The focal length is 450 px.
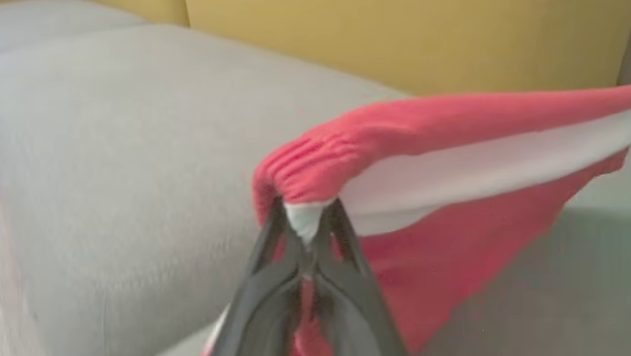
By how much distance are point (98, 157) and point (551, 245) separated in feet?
1.556

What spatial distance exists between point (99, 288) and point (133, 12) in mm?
1582

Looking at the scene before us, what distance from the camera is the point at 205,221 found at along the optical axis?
0.417m

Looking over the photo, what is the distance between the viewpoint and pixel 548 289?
0.904 feet

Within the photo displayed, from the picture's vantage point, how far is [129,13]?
157.8 centimetres

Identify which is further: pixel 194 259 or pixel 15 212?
pixel 15 212

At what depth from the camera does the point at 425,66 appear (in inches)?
28.49

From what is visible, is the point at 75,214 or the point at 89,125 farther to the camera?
the point at 89,125

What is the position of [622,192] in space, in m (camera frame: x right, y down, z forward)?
(0.257, 0.012, 0.376)

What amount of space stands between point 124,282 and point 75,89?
0.490m

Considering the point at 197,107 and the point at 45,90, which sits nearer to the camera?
the point at 197,107

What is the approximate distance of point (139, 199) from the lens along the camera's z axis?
1.442 ft

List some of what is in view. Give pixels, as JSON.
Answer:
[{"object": "garment", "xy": [449, 127]}]

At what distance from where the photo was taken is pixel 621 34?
0.703m

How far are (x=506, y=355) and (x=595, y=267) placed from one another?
106 mm

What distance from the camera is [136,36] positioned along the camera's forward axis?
1.070m

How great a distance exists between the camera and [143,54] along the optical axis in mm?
895

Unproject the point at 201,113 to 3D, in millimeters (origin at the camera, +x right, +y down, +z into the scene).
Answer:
(-154, -87, 598)
